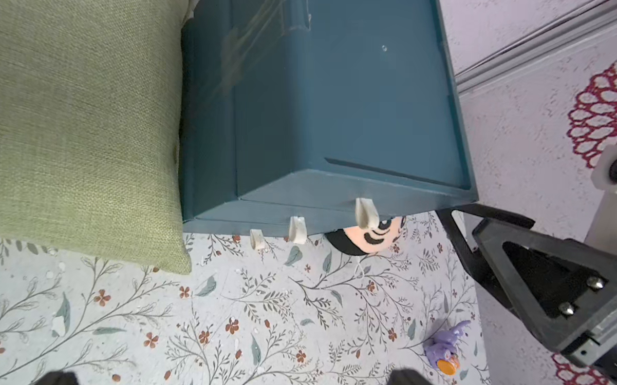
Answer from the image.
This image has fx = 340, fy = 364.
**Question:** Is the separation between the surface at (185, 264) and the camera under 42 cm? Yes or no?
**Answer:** Yes

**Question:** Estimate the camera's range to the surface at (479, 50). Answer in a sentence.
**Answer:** The z-distance from the camera to the surface at (479, 50) is 77.9 cm.

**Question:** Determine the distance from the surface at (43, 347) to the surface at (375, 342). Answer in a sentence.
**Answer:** The distance separating the surface at (43, 347) and the surface at (375, 342) is roughly 41.4 cm.

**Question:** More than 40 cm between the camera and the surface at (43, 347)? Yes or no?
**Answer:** No

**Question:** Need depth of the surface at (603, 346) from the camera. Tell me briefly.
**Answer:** The depth at the surface at (603, 346) is 23.4 cm.

